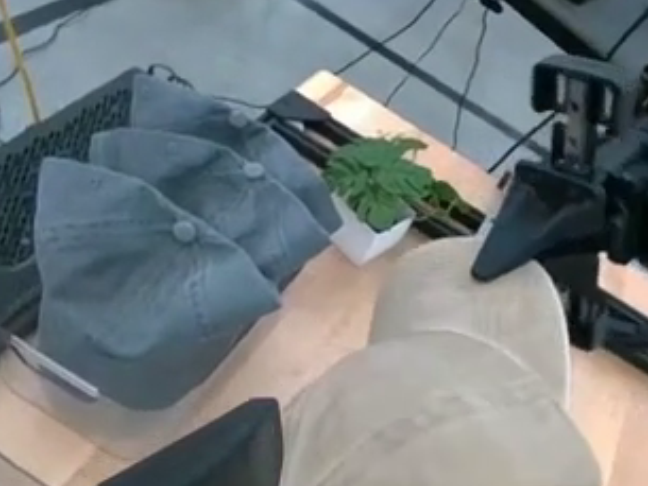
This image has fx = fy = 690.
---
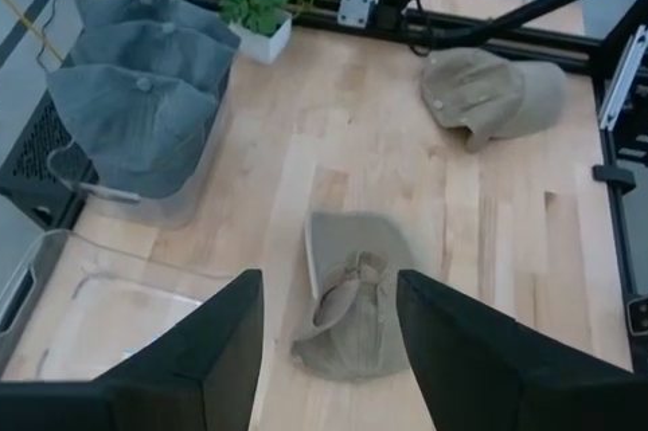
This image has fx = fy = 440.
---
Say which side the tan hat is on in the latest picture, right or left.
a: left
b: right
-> b: right
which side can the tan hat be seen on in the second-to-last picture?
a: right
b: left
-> a: right
